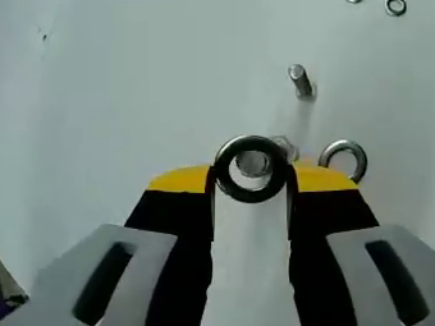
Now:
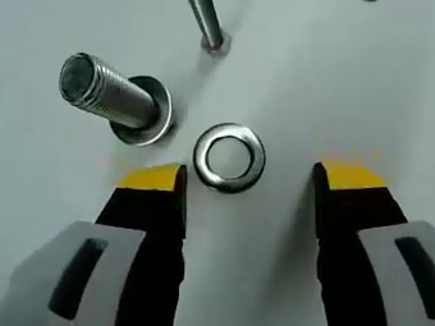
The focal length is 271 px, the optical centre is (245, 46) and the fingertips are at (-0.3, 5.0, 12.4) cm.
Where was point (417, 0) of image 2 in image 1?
out of view
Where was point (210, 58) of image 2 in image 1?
[305, 102]
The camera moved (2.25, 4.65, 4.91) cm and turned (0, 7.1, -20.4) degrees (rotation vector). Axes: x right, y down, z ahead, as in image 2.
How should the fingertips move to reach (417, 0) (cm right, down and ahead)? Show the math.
Match in image 1: out of view, so can't triangulate
Depth by eye ≈ 16.4 cm
Right of the camera ≈ 12.4 cm
Down from the camera ≈ -3.3 cm
From the fingertips = (right, down, depth) - fingertips = (12.4, -3.3, 16.4) - (-0.3, 5.0, 12.4) = (12.7, -8.3, 4.0) cm
Between the fingers? no
